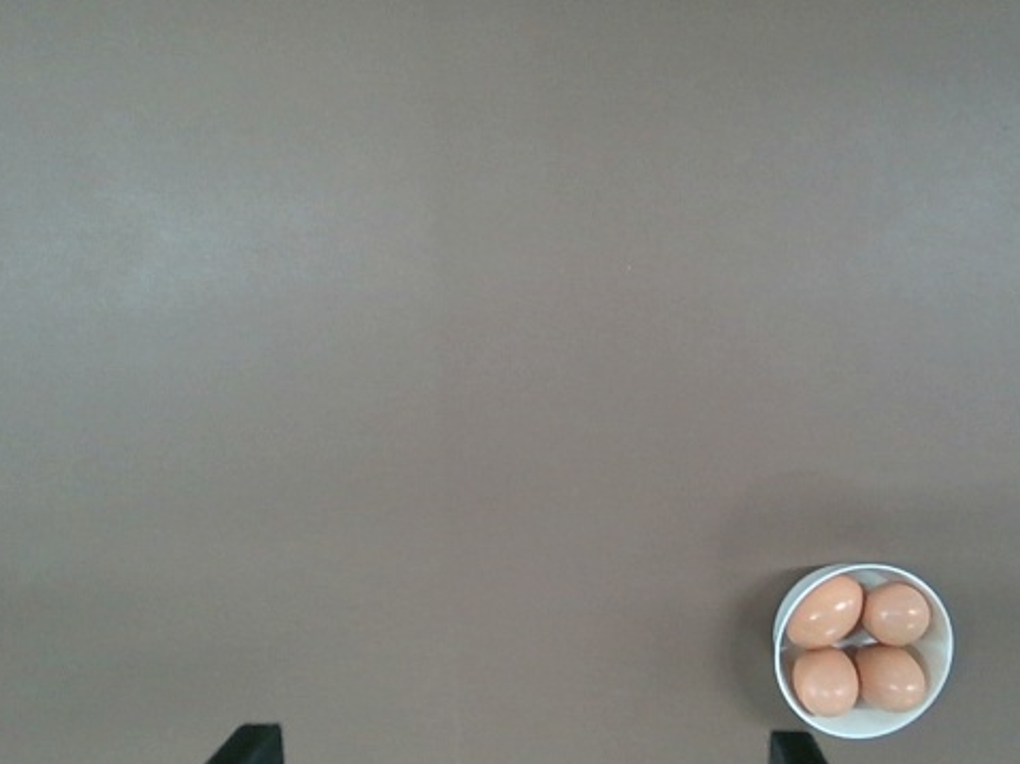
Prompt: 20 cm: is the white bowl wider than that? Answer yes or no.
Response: No

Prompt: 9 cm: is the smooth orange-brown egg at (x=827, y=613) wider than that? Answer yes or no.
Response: No

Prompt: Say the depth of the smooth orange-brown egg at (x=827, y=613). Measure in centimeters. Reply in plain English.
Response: Looking through the camera, the smooth orange-brown egg at (x=827, y=613) is about 53.7 cm away.

